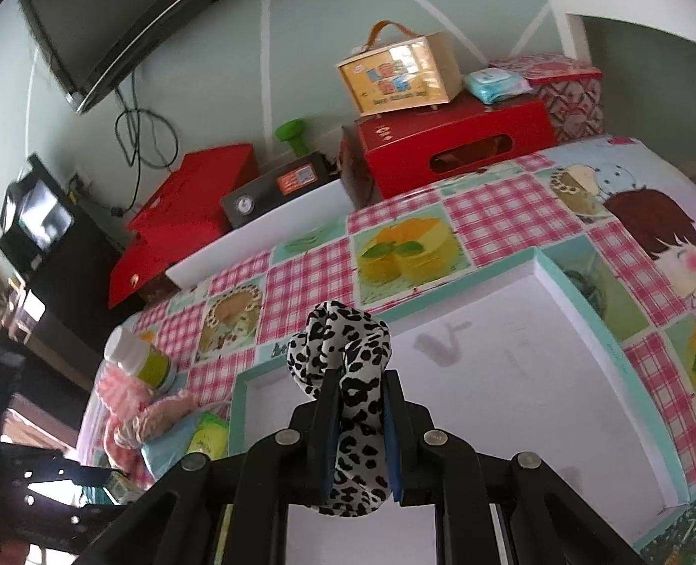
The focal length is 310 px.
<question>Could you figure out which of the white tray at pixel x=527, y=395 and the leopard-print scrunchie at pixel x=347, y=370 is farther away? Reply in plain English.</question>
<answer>When the white tray at pixel x=527, y=395 and the leopard-print scrunchie at pixel x=347, y=370 are compared by camera distance, the farther is the white tray.</answer>
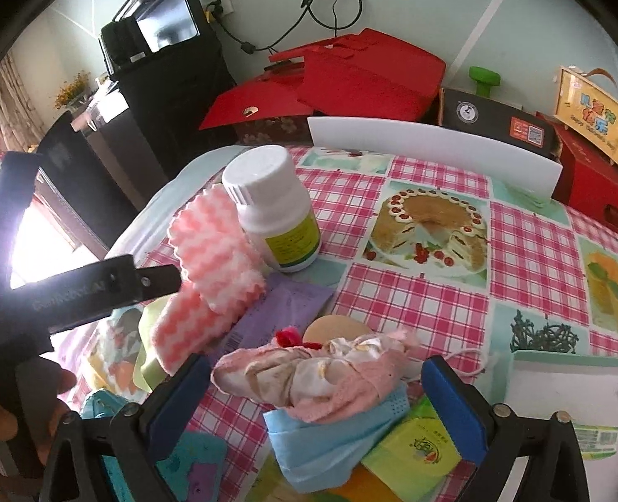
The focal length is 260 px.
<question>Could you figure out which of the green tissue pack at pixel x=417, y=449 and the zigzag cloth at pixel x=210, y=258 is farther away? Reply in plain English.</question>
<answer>When the green tissue pack at pixel x=417, y=449 and the zigzag cloth at pixel x=210, y=258 are compared by camera distance, the farther is the zigzag cloth.</answer>
